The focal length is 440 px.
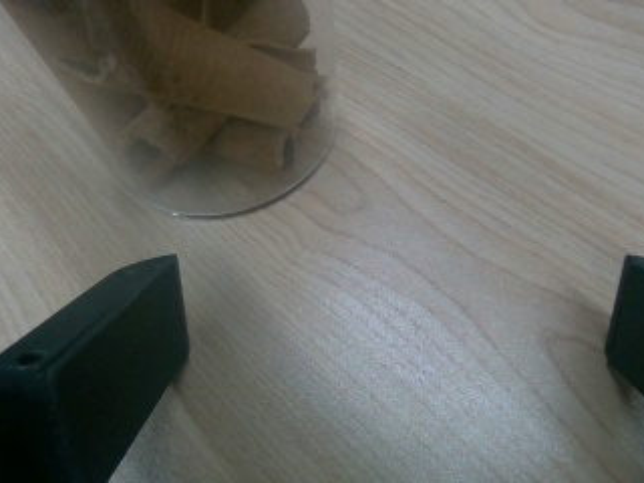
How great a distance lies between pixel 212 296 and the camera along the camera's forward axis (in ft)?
0.343

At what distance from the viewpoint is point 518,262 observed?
0.102m

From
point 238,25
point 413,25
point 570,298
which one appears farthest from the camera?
point 413,25

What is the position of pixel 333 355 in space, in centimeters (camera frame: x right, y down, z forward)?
(0.3, 2.5, 9.6)

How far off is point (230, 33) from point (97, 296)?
1.90 inches

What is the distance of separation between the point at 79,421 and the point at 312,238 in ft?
0.207

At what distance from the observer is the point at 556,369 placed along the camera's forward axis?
3.54 inches

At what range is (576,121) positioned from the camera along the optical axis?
119 millimetres

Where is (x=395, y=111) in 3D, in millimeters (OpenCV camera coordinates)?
(22, -38, 126)

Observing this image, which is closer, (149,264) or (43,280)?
(149,264)

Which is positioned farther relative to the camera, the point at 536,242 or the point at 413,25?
the point at 413,25

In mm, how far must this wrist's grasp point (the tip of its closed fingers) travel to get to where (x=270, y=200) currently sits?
35

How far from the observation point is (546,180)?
111 millimetres

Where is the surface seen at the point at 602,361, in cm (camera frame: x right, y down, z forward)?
(6.1, 2.6, 9.0)

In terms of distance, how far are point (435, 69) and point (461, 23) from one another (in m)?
0.024

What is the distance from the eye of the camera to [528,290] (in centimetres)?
9.8

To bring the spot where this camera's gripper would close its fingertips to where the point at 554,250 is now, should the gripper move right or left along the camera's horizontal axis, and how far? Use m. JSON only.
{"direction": "right", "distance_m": 0.039}

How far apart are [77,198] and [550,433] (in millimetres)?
126

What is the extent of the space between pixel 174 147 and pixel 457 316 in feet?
0.233

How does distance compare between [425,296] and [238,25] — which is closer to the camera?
[238,25]

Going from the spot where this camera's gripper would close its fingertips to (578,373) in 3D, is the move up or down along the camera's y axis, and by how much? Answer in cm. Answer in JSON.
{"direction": "down", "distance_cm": 2.2}

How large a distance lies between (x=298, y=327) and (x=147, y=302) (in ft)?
0.119

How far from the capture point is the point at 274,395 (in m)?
0.093

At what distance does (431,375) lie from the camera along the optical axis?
0.302ft

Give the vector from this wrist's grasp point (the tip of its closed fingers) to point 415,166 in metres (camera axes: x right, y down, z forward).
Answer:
(0.007, -0.027, 0.005)

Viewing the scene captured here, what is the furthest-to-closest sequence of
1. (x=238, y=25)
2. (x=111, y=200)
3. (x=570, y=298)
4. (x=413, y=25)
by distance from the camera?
(x=413, y=25)
(x=111, y=200)
(x=570, y=298)
(x=238, y=25)

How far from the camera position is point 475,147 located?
4.64 inches
